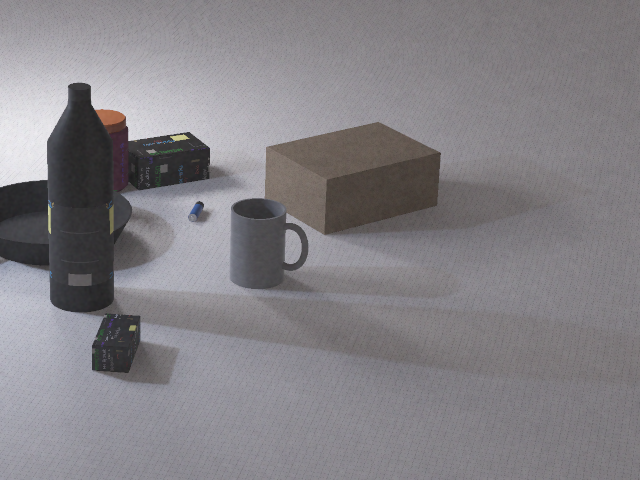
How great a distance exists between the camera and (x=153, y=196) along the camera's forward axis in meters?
2.915

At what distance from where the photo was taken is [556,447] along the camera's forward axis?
7.383ft

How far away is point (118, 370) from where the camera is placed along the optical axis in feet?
7.803

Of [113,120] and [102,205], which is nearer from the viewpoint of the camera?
[102,205]

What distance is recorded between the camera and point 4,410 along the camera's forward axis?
2279 mm

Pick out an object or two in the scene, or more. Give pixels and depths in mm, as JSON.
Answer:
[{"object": "box", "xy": [116, 343], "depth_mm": 2373}]

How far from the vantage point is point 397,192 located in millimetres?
2864

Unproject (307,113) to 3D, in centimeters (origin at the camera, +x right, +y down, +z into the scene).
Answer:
(-2.2, -22.4, 328.8)

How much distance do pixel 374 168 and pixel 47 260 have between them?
519mm

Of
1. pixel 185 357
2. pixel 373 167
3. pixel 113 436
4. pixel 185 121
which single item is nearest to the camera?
pixel 113 436

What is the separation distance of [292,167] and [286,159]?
18 mm

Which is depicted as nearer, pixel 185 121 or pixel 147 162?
pixel 147 162

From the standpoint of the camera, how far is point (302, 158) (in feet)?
9.325

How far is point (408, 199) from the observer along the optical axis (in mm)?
2883

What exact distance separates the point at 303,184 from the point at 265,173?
10.2 centimetres

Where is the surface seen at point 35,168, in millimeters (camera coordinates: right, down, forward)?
(-461, -116, 3001)

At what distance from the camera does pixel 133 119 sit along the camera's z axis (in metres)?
3.225

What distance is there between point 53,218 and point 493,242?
27.39 inches
